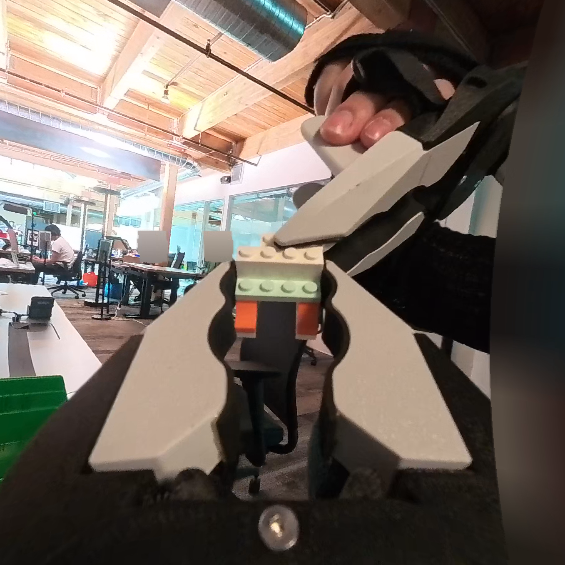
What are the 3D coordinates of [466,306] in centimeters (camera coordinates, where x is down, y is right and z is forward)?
(2.6, 19.4, 35.0)

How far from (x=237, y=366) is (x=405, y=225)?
0.827 meters

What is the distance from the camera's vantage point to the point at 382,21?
99.31 inches

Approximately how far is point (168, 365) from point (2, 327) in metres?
1.397

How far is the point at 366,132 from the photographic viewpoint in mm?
143

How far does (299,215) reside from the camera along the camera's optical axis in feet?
0.405

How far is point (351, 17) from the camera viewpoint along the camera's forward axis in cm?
303.2

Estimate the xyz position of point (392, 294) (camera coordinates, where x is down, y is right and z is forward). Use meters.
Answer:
(0.015, 0.126, 0.382)

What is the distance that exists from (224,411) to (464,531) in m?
0.047

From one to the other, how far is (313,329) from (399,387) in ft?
0.178

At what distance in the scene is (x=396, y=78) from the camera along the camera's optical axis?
0.151 metres

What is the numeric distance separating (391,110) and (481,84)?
0.112ft

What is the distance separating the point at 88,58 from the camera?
4.620 m

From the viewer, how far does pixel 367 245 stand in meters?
0.168

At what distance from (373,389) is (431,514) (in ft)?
0.092

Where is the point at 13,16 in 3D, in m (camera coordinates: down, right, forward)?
(-3.006, -3.052, 3.988)

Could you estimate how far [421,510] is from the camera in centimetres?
5.1

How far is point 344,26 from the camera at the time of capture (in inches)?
121.81
